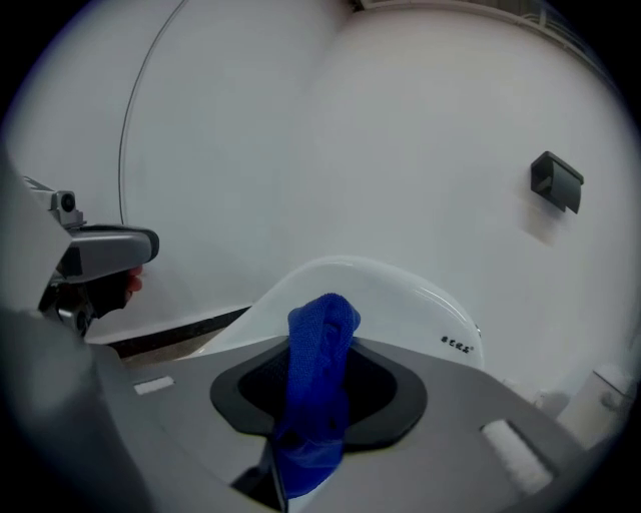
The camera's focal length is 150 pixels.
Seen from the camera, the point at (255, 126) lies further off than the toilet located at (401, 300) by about 32.3 cm.
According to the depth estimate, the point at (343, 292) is 25.1 cm from the camera.
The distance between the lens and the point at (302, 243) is 62.6 cm.
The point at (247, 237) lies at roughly 71.4 cm from the camera.
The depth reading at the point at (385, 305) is 21.7 cm.
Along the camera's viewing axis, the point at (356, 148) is 48.9 cm out.
